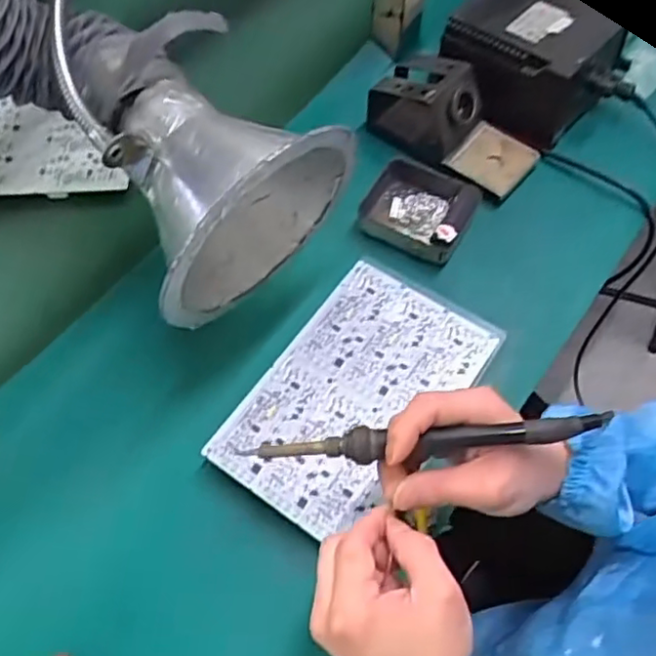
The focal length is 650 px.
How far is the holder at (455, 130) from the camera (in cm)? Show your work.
Edge pixels: (384, 76), (534, 166)
Real size ≈ 16.4 cm
Apparent size = √((534 − 384)² + (166 − 76)²) = 175 px
Depth = focal length × real size / apparent size = 650 × 16.4 / 175 = 60.9 cm
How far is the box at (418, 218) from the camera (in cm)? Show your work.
Edge pixels: (371, 187), (466, 231)
Real size ≈ 9.3 cm
Apparent size = √((466 − 371)² + (231 − 187)²) = 105 px
Depth = focal length × real size / apparent size = 650 × 9.3 / 105 = 57.6 cm
